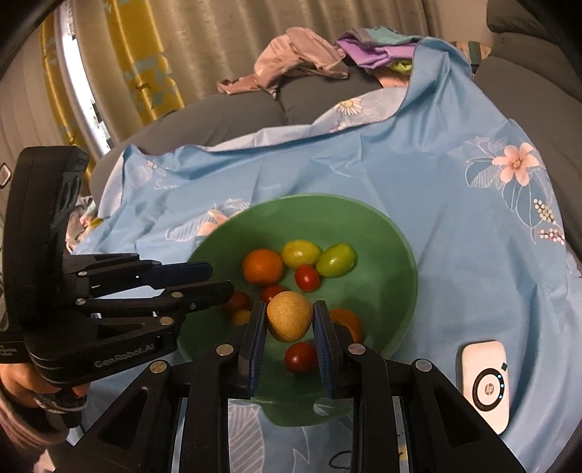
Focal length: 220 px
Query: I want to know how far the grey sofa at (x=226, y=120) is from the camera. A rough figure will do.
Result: approximately 51 centimetres
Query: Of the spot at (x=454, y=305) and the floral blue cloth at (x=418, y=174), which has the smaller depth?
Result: the spot at (x=454, y=305)
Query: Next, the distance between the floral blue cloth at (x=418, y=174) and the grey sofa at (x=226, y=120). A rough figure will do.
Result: approximately 49 centimetres
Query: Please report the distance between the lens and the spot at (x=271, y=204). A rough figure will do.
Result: approximately 25 centimetres
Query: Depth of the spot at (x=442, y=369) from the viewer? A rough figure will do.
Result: approximately 15 centimetres
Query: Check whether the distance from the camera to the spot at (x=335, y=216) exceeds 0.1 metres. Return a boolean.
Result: true
